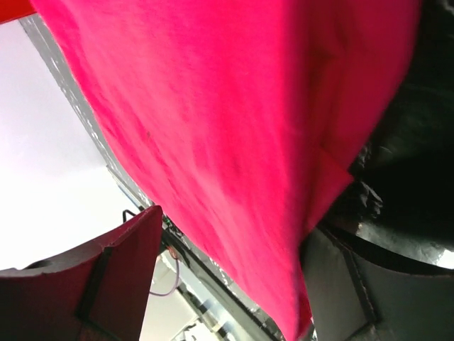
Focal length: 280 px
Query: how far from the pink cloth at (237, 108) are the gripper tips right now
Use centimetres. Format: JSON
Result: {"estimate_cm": 6.6}
